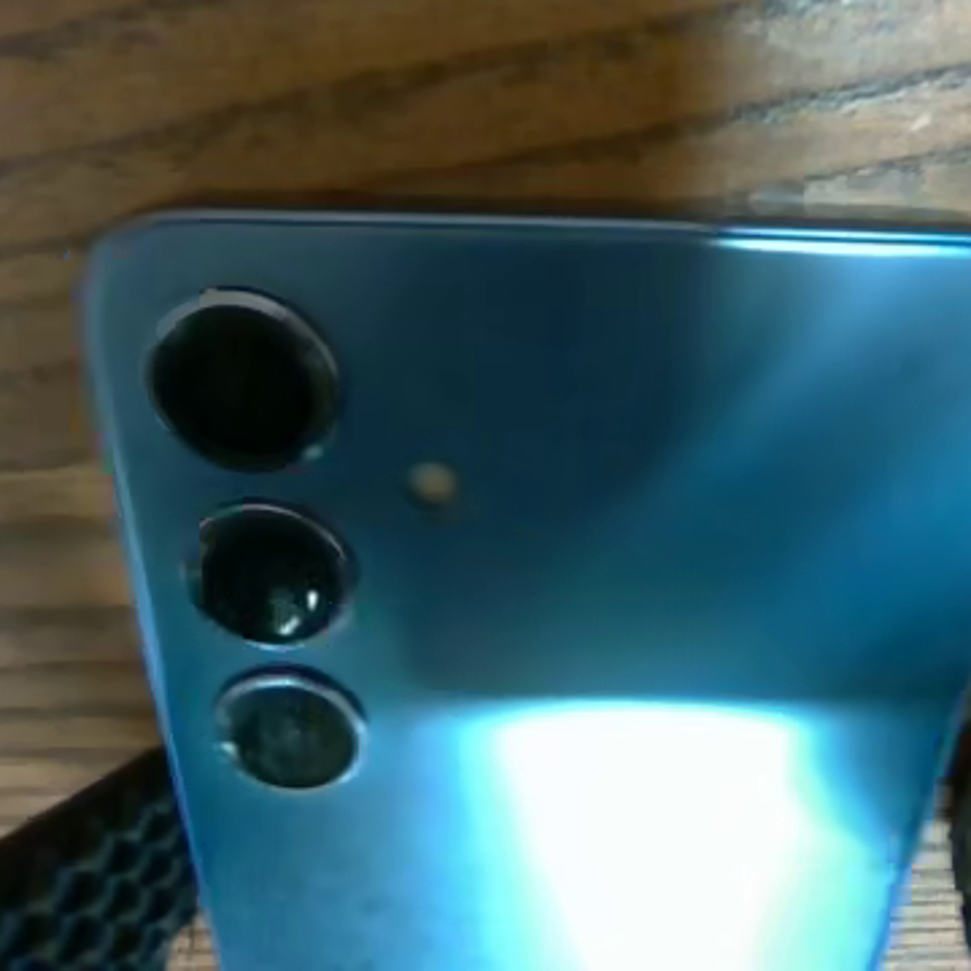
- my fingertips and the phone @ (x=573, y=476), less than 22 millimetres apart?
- nope
